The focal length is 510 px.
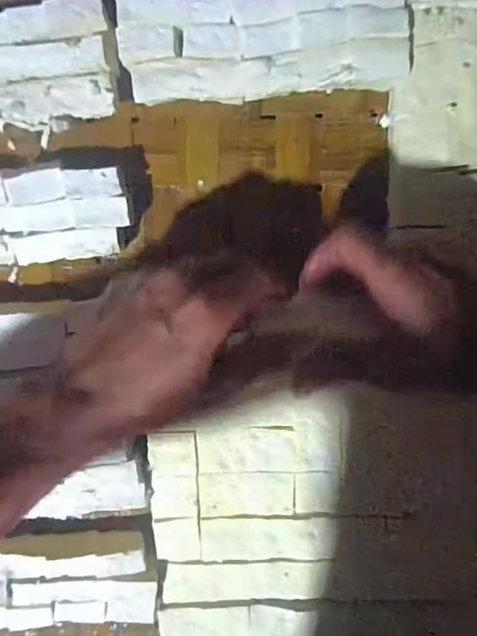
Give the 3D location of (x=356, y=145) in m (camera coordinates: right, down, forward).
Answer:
(0.077, -0.111, 0.354)

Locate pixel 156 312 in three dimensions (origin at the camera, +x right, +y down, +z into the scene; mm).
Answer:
(-41, -1, 250)

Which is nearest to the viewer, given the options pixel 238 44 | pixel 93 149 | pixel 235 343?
pixel 235 343

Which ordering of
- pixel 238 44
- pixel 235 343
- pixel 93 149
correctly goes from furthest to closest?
pixel 93 149
pixel 238 44
pixel 235 343

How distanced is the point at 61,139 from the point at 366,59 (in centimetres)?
19.9

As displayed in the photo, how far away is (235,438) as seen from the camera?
1.179ft

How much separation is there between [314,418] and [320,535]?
0.089 meters

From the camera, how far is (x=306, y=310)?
0.961 ft

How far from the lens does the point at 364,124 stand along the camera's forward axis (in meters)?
0.355

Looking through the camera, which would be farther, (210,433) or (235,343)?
(210,433)

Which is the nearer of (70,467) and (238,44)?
(70,467)

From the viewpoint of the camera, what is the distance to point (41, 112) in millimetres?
326

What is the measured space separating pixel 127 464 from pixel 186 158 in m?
0.212

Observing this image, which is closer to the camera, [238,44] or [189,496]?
[238,44]

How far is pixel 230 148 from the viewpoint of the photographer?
0.353 metres

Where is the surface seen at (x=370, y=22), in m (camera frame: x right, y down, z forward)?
(0.077, -0.171, 0.324)

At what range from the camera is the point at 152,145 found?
1.166 ft

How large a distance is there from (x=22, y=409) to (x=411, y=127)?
287 millimetres

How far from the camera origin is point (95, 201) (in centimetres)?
32.6

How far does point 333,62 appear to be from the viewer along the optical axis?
12.81 inches

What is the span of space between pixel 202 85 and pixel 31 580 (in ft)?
1.164

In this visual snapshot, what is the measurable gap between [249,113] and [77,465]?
0.248 meters

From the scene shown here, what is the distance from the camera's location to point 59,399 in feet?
0.791
